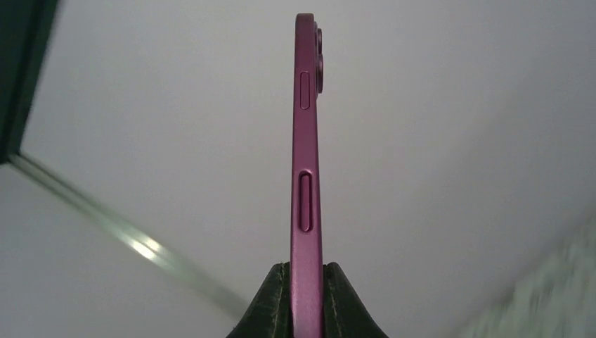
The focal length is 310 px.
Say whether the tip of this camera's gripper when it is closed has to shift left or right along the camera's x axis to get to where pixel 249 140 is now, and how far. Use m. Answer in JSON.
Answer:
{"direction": "left", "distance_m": 0.091}

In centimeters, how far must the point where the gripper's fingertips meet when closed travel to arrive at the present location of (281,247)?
51.8

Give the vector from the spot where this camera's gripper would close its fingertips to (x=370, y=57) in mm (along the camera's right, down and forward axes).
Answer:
(108, -206, 375)

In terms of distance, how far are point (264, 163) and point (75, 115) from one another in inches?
15.28

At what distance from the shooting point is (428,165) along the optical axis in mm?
502

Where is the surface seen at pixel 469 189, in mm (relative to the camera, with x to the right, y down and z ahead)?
(282, 36, 502)

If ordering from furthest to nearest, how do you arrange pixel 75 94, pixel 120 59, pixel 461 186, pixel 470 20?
1. pixel 75 94
2. pixel 120 59
3. pixel 461 186
4. pixel 470 20

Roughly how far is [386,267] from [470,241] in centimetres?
15.4

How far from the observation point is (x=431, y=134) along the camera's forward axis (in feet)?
1.599

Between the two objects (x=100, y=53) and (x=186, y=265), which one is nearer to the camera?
(x=100, y=53)

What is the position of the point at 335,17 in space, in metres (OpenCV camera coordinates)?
(0.055, -0.229, 0.462)

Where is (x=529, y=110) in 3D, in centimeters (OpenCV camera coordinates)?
(34.6, -8.6, 45.3)

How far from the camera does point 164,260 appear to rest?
2.093ft

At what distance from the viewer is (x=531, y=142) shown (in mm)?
465

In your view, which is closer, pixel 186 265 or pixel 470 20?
pixel 470 20

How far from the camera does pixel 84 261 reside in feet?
1.928

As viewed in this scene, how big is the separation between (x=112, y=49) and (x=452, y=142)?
1.978ft

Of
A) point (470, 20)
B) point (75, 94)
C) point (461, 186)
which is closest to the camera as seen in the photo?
point (470, 20)

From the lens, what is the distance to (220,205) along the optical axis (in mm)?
592

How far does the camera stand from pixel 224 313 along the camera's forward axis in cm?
62.7

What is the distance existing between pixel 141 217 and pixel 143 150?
0.490ft

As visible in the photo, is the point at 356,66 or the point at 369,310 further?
the point at 369,310

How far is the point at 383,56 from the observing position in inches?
18.37

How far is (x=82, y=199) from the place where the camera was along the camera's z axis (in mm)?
639

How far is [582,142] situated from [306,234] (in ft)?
1.873

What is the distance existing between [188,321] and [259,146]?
0.367 m

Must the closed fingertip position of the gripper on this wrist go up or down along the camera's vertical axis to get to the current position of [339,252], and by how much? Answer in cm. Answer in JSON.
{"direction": "down", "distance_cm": 12.5}
